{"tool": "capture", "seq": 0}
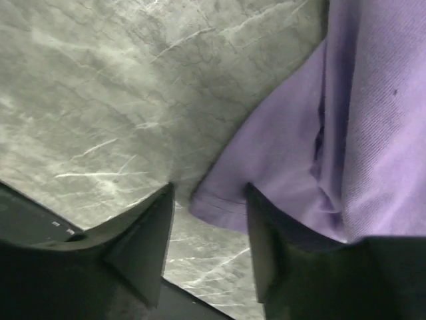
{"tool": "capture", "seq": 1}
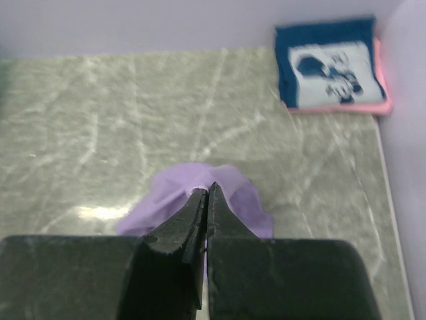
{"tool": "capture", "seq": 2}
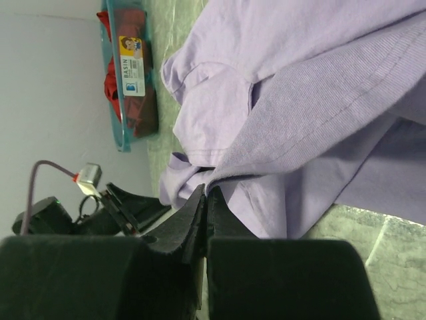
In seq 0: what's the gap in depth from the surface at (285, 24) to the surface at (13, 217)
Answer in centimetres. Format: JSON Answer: {"value_cm": 6.8}
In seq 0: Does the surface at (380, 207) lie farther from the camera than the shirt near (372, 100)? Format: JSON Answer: {"value": true}
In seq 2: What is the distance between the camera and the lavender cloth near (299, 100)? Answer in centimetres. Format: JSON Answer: {"value_cm": 14.0}
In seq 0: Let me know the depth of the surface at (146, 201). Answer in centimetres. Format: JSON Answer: {"value_cm": 11.4}
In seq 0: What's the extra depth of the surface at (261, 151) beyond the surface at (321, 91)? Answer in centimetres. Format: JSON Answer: {"value_cm": 2.0}
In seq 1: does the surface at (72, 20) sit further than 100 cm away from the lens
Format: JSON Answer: {"value": false}
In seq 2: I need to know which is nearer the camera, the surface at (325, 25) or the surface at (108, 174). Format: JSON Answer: {"value": "surface at (325, 25)"}
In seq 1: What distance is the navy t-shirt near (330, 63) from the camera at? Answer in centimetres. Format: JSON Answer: {"value_cm": 55.7}
